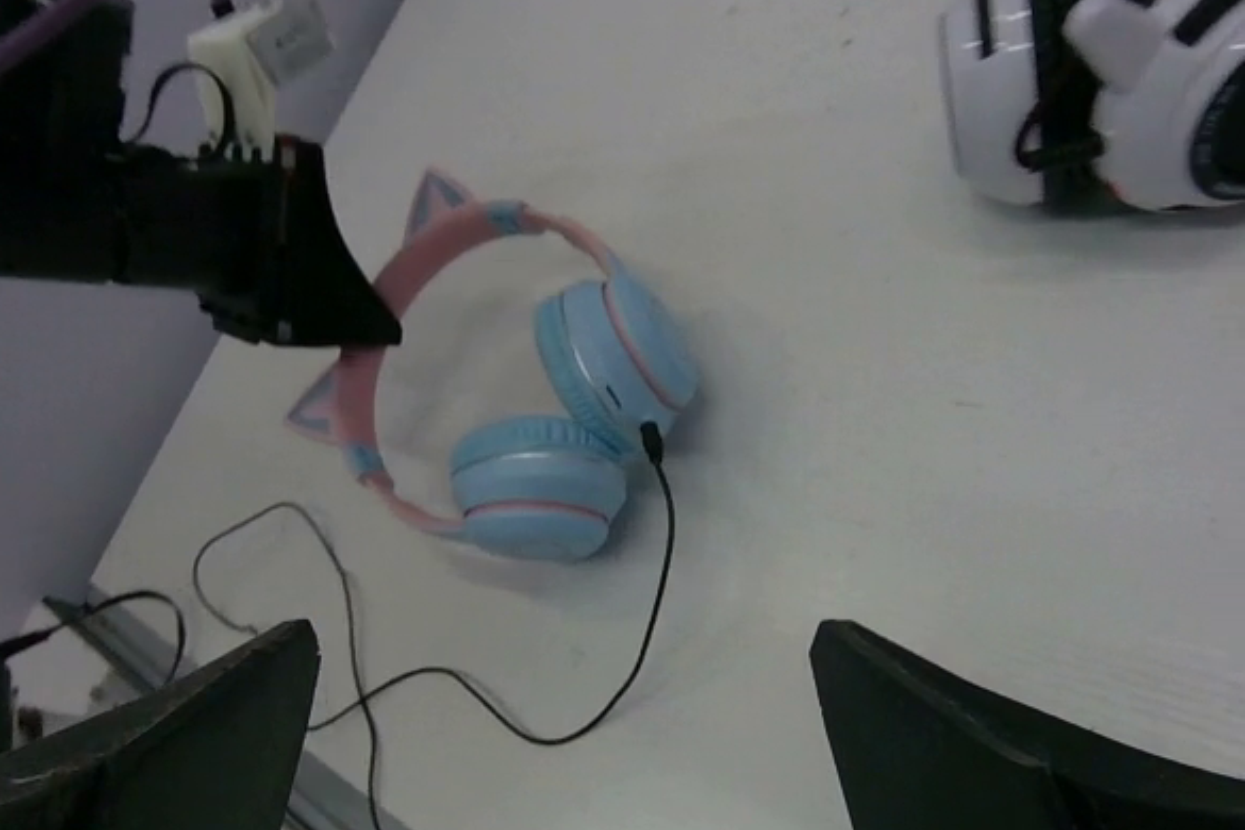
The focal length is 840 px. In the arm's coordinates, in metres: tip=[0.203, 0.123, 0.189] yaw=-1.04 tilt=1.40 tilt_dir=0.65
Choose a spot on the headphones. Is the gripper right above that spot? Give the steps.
Headphones: pixel (537, 479)
Going straight down, the gripper lands at: (909, 809)
Error right in the image: about -0.101 m
Error up in the image: about 0.131 m
Image right, in the arm's axes = (cos(yaw), sin(yaw)) = (cos(-1.04), sin(-1.04)) = (0.506, -0.862)
Image up, in the arm's axes = (-sin(yaw), cos(yaw)) = (0.862, 0.506)
Move = error right * image right + error up * image up = -0.101 * (0.506, -0.862) + 0.131 * (0.862, 0.506) = (0.062, 0.153) m
Goal = tip + move = (0.203, 0.123) + (0.062, 0.153) = (0.265, 0.276) m
Distance to move = sqrt(0.062^2 + 0.153^2) = 0.165 m
Lined up (within 0.02 m)? 0.165 >= 0.02, so no
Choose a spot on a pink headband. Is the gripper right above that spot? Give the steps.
Pink headband: pixel (471, 224)
Going straight down, the gripper lands at: (909, 809)
Error right in the image: about -0.146 m
Error up in the image: about 0.311 m
Image right, in the arm's axes = (cos(yaw), sin(yaw)) = (cos(-1.04), sin(-1.04)) = (0.506, -0.862)
Image up, in the arm's axes = (-sin(yaw), cos(yaw)) = (0.862, 0.506)
Move = error right * image right + error up * image up = -0.146 * (0.506, -0.862) + 0.311 * (0.862, 0.506) = (0.194, 0.283) m
Goal = tip + move = (0.203, 0.123) + (0.194, 0.283) = (0.397, 0.406) m
Distance to move = sqrt(0.194^2 + 0.283^2) = 0.343 m
Lined up (within 0.02 m)? 0.343 >= 0.02, so no
